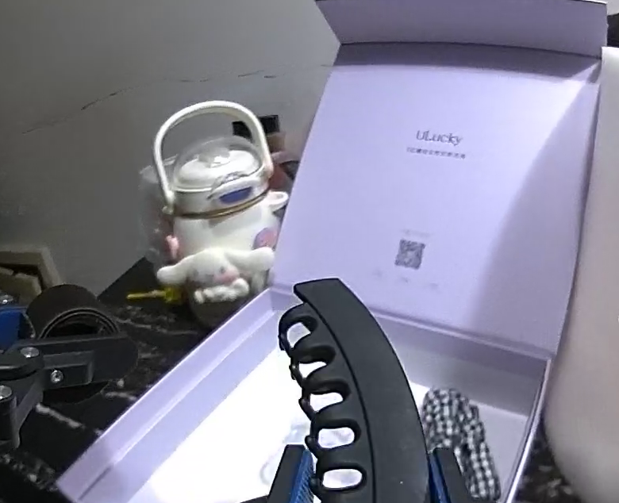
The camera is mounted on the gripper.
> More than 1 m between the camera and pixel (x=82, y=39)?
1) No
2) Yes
1
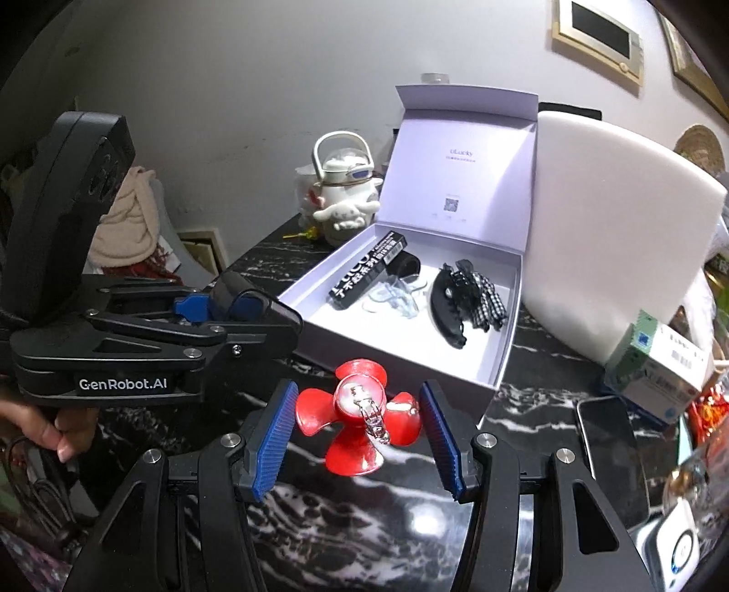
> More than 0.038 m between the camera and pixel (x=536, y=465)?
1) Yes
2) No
1
